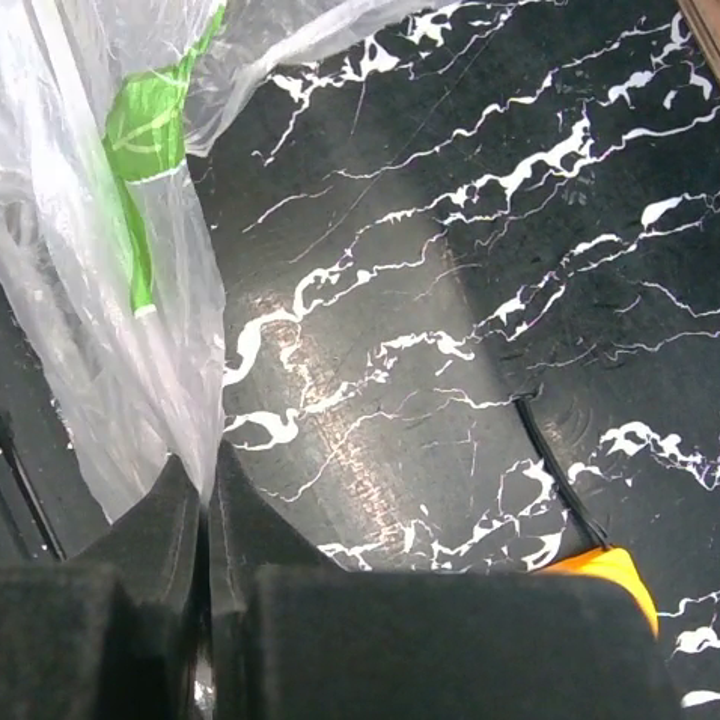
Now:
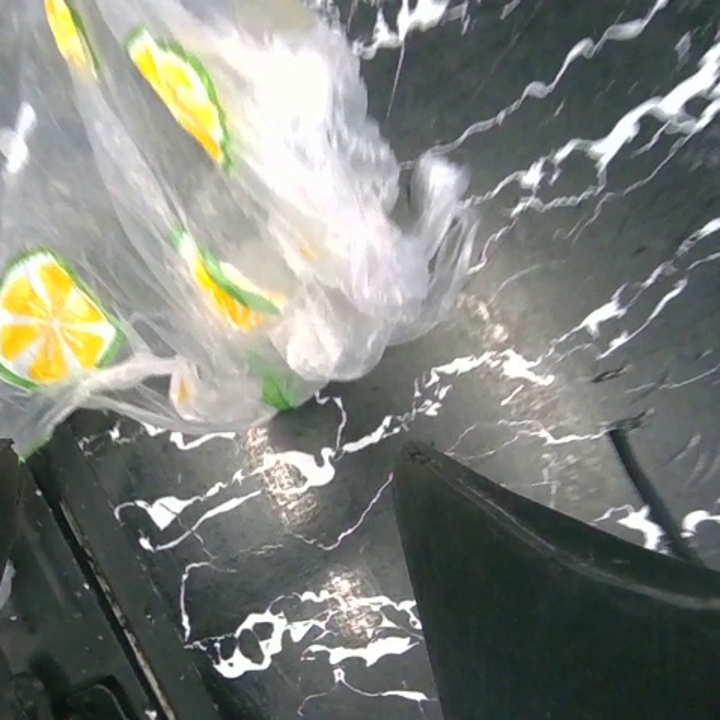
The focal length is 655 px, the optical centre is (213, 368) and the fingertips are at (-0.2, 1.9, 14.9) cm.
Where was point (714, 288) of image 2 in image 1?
[583, 293]
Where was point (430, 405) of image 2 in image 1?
[379, 374]
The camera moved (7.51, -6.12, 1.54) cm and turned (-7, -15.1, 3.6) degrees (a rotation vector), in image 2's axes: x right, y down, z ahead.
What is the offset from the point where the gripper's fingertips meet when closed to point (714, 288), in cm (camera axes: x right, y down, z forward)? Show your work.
Match in image 1: (583, 293)
Lens distortion: small
Without the rotation = (583, 293) rotated by (7, 15.1, -3.6) degrees = (864, 148)
Parallax in x = 864 - 714 = 150 px
Pixels from centre = 864 - 213 = 651 px
Depth = (focal length * move right - pixels from centre * move ahead) / parallax = (655 * 7.51 - 651 * 1.54) / 150 = (4919.05 - 1002.54) / 150 = 3916.51 / 150 = 26.1 cm
Right of the camera ≈ 20.3 cm
Down from the camera ≈ -3.2 cm
From the fingertips = (right, down, depth) - fingertips = (20.3, -3.2, 26.1) - (-0.2, 1.9, 14.9) = (20.5, -5.1, 11.2) cm
Between the fingers? no
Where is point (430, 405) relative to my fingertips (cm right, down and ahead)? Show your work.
Match in image 1: (379, 374)
Lens distortion: small
Without the rotation = (379, 374) rotated by (7, 15.1, -3.6) degrees = (581, 272)
Parallax in x = 581 - 430 = 151 px
Pixels from centre = 581 - 213 = 368 px
Depth = (focal length * move right - pixels from centre * move ahead) / parallax = (655 * 7.51 - 368 * 1.54) / 151 = (4919.05 - 566.72) / 151 = 4352.33 / 151 = 28.8 cm
Right of the camera = (x - centre x) * depth / focal length = (430 - 213) * 28.8 / 655 = 9.5 cm
Down from the camera = (y - centre y) * depth / focal length = (405 - 368) * 28.8 / 655 = 1.6 cm
From the fingertips = (right, down, depth) - fingertips = (9.5, 1.6, 28.8) - (-0.2, 1.9, 14.9) = (9.7, -0.3, 13.9) cm
Between the fingers? no
